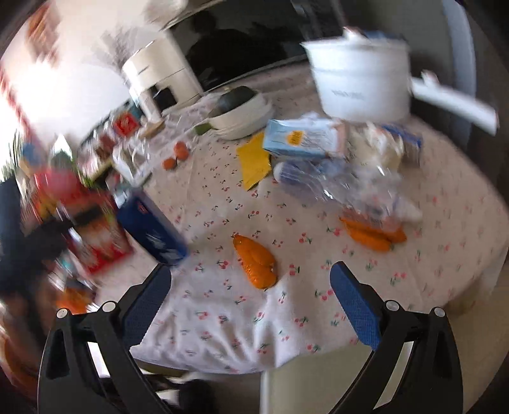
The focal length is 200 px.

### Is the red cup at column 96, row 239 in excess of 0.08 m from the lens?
Yep

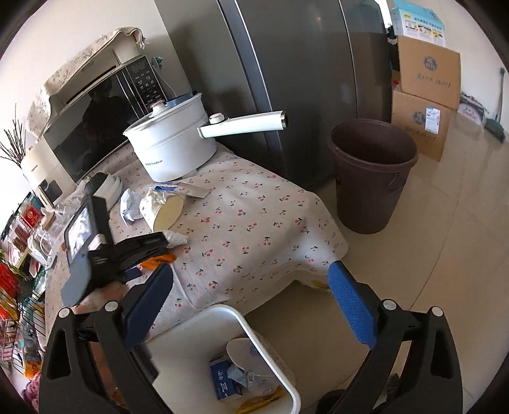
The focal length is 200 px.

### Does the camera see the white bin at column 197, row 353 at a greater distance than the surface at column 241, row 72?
Nope

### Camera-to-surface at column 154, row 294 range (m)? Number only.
0.082

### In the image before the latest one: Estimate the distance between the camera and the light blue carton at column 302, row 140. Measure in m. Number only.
0.238

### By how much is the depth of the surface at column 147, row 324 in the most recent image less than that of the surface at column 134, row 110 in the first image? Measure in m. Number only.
0.607

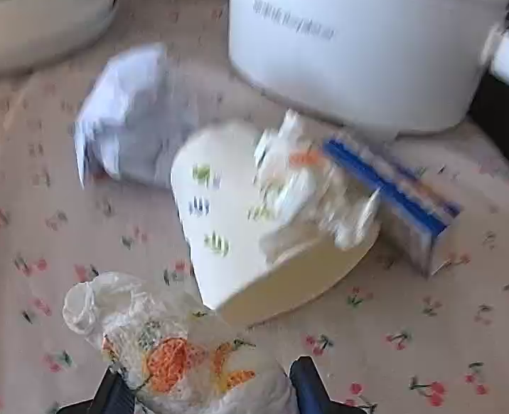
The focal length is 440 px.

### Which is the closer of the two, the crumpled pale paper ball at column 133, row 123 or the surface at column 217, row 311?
surface at column 217, row 311

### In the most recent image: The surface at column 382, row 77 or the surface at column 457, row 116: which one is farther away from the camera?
surface at column 457, row 116

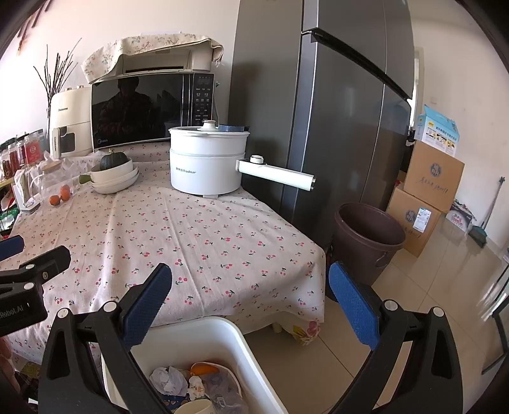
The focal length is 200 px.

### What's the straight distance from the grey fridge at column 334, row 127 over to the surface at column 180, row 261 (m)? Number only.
0.542

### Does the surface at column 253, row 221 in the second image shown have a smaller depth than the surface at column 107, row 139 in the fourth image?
Yep

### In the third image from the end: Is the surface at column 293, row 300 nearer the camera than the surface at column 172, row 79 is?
Yep

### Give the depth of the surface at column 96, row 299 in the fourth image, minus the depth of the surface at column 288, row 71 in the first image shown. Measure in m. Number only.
-0.267

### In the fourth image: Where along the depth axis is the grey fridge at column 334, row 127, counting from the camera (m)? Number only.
0.516

